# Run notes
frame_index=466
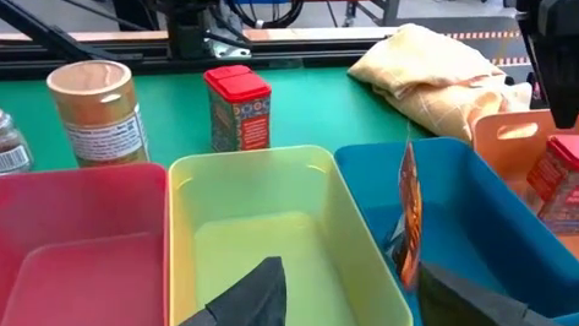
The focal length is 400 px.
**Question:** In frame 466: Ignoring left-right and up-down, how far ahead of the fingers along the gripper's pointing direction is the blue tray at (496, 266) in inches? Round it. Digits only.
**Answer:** 8

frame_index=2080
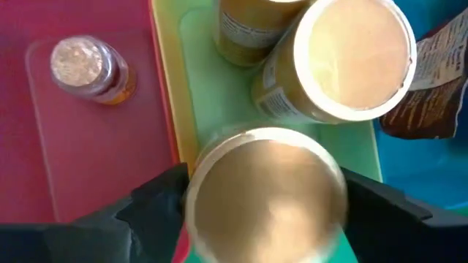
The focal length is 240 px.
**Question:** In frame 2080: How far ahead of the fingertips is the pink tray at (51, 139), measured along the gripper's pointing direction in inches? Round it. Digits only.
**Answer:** 3

